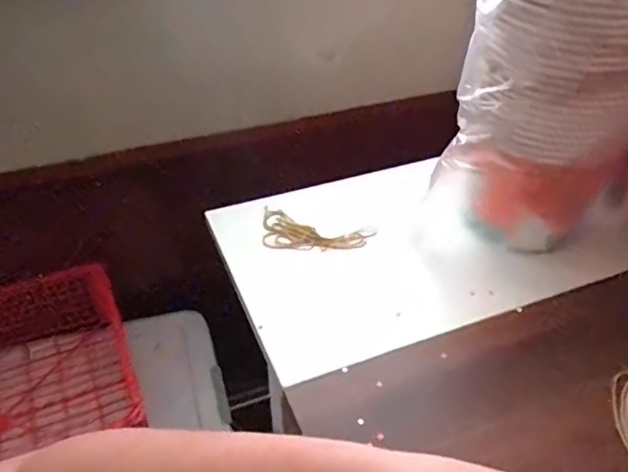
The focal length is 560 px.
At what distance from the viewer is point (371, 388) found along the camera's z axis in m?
0.509

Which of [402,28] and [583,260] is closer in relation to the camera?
[583,260]

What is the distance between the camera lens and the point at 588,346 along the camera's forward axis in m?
0.525

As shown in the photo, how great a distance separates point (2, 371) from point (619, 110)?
41.22 inches

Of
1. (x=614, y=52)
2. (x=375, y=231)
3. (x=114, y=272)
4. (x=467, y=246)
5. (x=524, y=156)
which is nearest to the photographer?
(x=614, y=52)

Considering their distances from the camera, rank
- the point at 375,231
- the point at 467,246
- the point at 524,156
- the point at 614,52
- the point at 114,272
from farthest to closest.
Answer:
the point at 114,272 > the point at 375,231 > the point at 467,246 > the point at 524,156 > the point at 614,52

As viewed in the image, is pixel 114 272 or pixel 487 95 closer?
pixel 487 95

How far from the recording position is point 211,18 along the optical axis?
2.697 feet

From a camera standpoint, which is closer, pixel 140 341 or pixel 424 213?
pixel 424 213

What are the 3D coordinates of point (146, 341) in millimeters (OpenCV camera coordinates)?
(-334, 211, 1109)

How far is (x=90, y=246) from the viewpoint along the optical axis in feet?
3.056

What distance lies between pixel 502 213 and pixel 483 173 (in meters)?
0.048

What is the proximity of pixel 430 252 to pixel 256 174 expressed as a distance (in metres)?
0.516

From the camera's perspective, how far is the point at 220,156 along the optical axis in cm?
98.5

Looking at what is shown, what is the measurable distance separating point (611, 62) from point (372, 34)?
0.581m

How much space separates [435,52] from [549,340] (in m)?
0.741

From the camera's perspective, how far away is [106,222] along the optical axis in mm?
906

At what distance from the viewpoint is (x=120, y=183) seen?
0.871 meters

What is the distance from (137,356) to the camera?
43.77 inches

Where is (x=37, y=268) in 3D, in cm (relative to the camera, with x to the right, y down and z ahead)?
(-45.1, 5.3, 90.6)

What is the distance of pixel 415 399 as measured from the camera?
50.7cm

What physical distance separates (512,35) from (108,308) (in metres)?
0.844

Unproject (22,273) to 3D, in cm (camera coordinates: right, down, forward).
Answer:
(-47.7, 6.2, 90.7)
